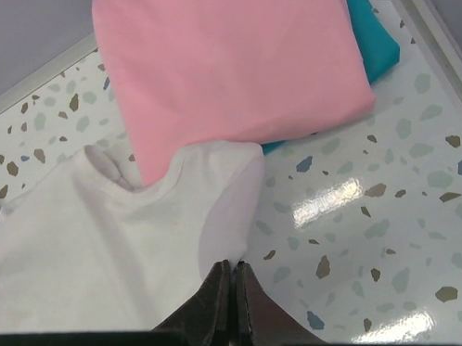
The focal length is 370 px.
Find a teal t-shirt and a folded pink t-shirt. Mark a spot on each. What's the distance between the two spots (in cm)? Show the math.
Teal t-shirt: at (373, 40), depth ≈ 32.5 cm
Folded pink t-shirt: at (224, 69), depth ≈ 33.8 cm
Offset in the image plane ≈ 13.6 cm
Depth offset = 33.8 - 32.5 = 1.3 cm
Distance = √(offset in the image plane² + depth offset²) = √(13.6² + 1.3²) = 13.7 cm
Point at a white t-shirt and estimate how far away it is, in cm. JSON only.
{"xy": [99, 249], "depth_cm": 36.0}
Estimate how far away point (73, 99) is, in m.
0.419
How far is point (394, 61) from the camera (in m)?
0.329
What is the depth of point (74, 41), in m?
0.421
